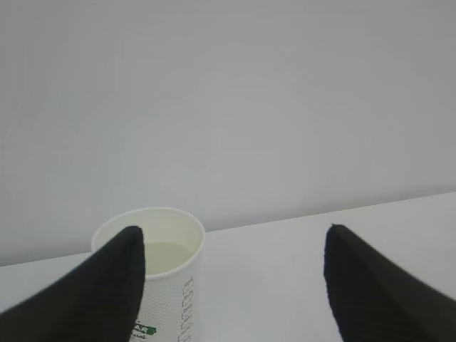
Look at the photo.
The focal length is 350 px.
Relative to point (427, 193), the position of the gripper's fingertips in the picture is lower.
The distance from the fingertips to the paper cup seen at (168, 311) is 161mm.
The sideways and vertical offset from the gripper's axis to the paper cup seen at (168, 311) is 46mm left and 121mm down.
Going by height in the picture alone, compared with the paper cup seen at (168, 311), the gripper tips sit higher.
